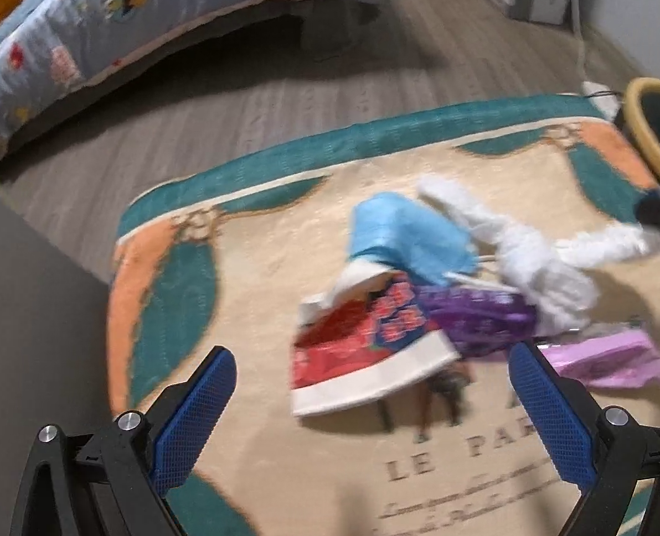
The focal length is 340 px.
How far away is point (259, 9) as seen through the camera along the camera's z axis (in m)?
0.625

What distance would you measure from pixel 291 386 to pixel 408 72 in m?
0.740

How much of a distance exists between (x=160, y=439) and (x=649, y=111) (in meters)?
0.544

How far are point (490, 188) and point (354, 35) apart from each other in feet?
2.447

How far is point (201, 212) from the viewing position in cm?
26.5

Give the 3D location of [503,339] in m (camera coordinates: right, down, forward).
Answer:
(0.100, 0.044, 0.178)

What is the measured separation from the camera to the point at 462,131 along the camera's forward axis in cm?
25.3

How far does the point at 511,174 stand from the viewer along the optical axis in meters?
0.236

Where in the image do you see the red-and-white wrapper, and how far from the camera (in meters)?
[363, 357], 0.179 meters

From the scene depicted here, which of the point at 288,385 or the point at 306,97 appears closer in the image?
the point at 288,385

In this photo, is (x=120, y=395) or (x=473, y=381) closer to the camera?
(x=473, y=381)

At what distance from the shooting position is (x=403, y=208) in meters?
0.211

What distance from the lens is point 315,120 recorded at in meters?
0.649

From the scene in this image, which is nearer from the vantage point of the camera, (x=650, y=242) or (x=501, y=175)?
(x=650, y=242)

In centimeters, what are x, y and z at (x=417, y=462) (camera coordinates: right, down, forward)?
(4.7, 11.5, 17.2)

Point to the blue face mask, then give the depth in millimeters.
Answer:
(402, 235), 203 millimeters

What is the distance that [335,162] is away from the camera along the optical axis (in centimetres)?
26.2

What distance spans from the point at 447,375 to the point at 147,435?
17.1 centimetres

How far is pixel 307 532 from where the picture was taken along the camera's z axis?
161 mm
